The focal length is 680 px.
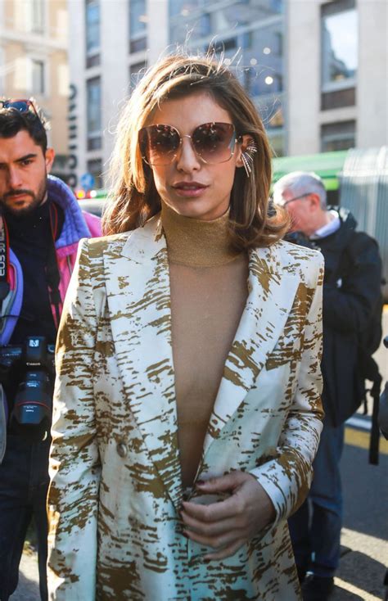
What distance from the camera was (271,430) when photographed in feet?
5.35

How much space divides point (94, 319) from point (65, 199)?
44.2 inches

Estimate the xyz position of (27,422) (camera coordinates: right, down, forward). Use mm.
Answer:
(-529, 386, 2164)

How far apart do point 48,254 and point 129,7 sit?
26.1m

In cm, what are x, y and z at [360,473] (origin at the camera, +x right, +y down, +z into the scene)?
(114, 118, 466)

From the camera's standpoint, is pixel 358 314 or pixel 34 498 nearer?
pixel 34 498

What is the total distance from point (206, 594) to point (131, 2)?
27258mm

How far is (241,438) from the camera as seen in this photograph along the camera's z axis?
1.59 meters

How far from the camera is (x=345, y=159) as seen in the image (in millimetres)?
14250

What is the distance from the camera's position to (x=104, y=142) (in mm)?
26531

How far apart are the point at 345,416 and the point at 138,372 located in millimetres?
2046

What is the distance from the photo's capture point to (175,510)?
1541mm

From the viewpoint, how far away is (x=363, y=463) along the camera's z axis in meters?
4.85

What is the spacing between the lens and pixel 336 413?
3.32m

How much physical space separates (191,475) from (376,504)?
9.41 ft

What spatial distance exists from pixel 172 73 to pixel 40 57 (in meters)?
34.7

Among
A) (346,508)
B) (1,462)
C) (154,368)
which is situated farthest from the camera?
(346,508)

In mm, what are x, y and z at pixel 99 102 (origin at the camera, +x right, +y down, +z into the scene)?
(-3830, -8008, 27625)

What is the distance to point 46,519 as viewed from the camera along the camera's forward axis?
2350mm

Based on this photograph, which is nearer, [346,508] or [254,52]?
[346,508]

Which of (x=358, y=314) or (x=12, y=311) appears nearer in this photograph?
(x=12, y=311)

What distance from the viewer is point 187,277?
1.72 metres

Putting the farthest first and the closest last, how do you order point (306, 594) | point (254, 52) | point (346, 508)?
point (254, 52) → point (346, 508) → point (306, 594)
